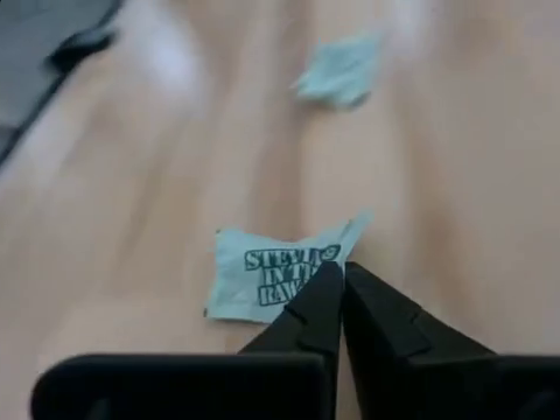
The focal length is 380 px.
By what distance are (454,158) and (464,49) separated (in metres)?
0.072

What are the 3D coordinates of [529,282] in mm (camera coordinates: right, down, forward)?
(70, 21, 102)

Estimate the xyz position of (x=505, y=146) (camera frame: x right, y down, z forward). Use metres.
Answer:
(0.083, -0.023, 0.133)

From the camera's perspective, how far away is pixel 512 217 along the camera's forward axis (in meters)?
0.115

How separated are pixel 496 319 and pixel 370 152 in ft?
0.254

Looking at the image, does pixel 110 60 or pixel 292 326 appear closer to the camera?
pixel 292 326

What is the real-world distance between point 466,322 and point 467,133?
77 mm

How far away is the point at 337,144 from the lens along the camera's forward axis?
15.9 cm

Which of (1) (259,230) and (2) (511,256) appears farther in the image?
(1) (259,230)

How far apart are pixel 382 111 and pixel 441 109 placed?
0.081ft

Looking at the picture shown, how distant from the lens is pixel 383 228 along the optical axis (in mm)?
127

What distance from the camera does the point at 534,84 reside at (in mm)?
147

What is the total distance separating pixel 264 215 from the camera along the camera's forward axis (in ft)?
0.480

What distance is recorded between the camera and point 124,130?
0.218 m

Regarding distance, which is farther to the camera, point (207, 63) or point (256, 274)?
point (207, 63)

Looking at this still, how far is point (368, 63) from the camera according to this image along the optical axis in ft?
0.616

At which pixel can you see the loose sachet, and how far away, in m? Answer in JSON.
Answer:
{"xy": [342, 70], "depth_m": 0.187}

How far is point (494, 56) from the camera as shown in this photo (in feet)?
0.543
